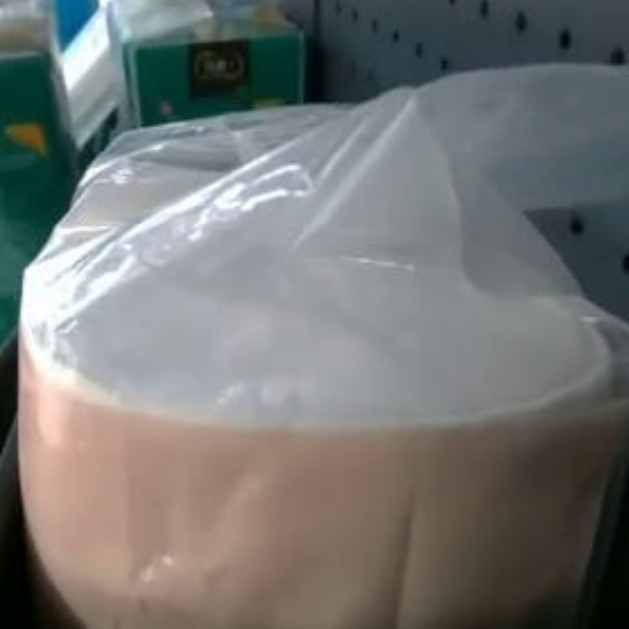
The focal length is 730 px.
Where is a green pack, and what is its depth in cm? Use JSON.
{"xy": [213, 69], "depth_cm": 41.5}
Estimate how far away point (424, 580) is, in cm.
7.5
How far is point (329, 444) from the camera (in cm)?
6.8
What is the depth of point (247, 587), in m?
0.076
